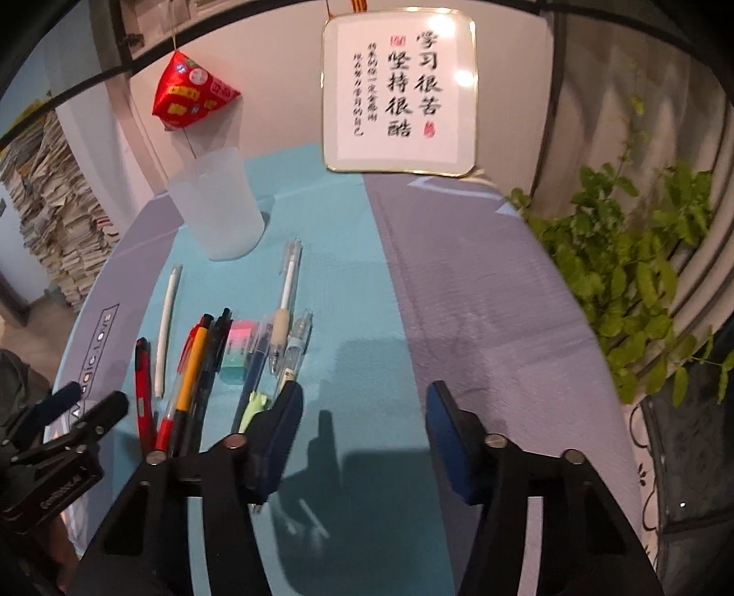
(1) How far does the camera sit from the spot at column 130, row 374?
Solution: around 7.3 inches
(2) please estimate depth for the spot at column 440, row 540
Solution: around 4.3 inches
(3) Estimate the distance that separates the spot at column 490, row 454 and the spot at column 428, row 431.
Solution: around 3.1 inches
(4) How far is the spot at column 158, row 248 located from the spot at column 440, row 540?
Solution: around 16.3 inches
